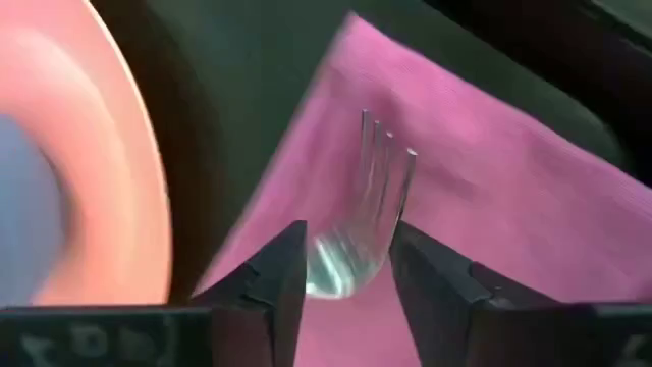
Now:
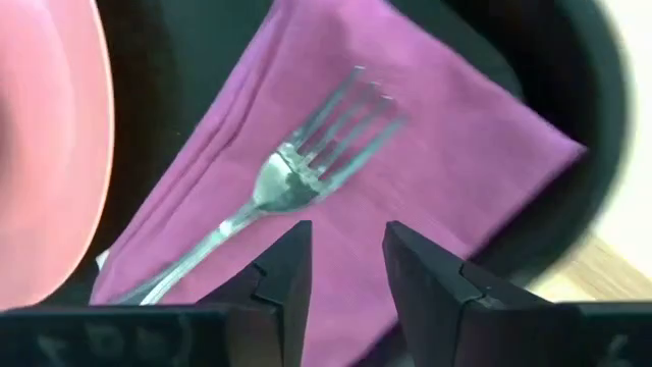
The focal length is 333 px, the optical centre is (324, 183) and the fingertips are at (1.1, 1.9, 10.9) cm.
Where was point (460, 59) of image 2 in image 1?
[536, 123]
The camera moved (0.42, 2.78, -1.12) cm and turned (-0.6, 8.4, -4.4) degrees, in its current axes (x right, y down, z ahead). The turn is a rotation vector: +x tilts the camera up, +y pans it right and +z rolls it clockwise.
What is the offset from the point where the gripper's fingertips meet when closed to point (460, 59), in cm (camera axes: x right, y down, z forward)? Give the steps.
Same point in image 1: (536, 123)
Lens distortion: small
Without the rotation = (536, 123) rotated by (0.6, -8.4, 4.4) degrees = (477, 138)
Shift in y = 138 − 59 = 79 px
Pixels from centre = 138 − 183 = -45 px
Depth = (focal length × move down − pixels from centre × move ahead) / shift = (333 × 2.78 − (-45) × (-1.12)) / 79 = (925.74 − 50.4) / 79 = 875.34 / 79 = 11.1 cm
Right of the camera = (x − centre x) × depth / focal length = (460 − 324) × 11.1 / 333 = 4.5 cm
Down from the camera = (y − centre y) × depth / focal length = (59 − 183) × 11.1 / 333 = -4.1 cm
Offset = (right, down, depth) − fingertips = (4.5, -4.1, 11.1) − (1.1, 1.9, 10.9) = (3.4, -6.0, 0.2) cm
Would the fingertips close on that exact spot? no
